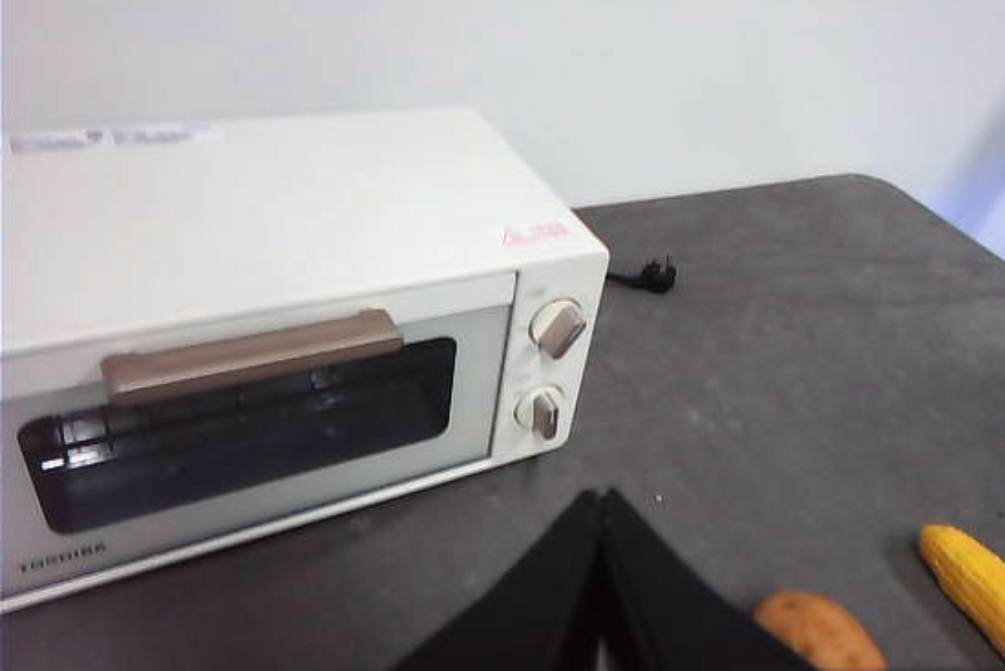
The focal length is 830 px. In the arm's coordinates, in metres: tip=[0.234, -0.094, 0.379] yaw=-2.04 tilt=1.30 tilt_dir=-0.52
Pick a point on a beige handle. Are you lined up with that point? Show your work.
Beige handle: pixel (139, 377)
Spot straight below the gripper: below the image
Offset right in the image ~ -0.180 m
Offset up in the image ~ 0.214 m
Image right, in the arm's axes = (cos(yaw), sin(yaw)) = (cos(-2.04), sin(-2.04)) = (-0.452, -0.892)
Image up, in the arm's axes = (-sin(yaw), cos(yaw)) = (0.892, -0.452)
Move = offset right * image right + offset up * image up = -0.180 * (-0.452, -0.892) + 0.214 * (0.892, -0.452) = (0.272, 0.064) m
Target = tip + move = (0.234, -0.094) + (0.272, 0.064) = (0.506, -0.030) m
Length of the move = sqrt(0.272**2 + 0.064**2) = 0.279 m
Lined up (within 0.02 m)? 0.279 >= 0.02, so no
